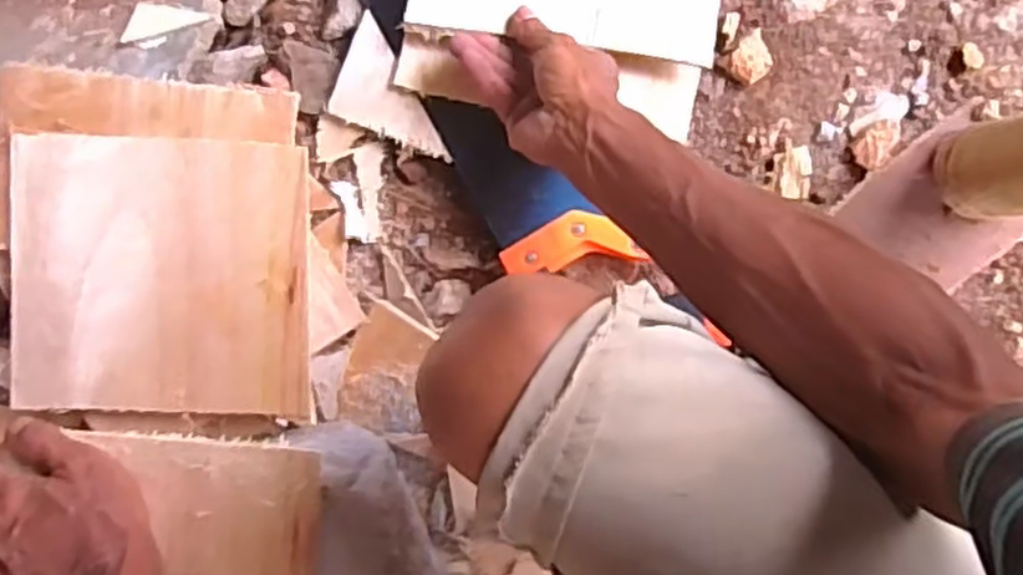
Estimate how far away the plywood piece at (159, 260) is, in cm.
60.9
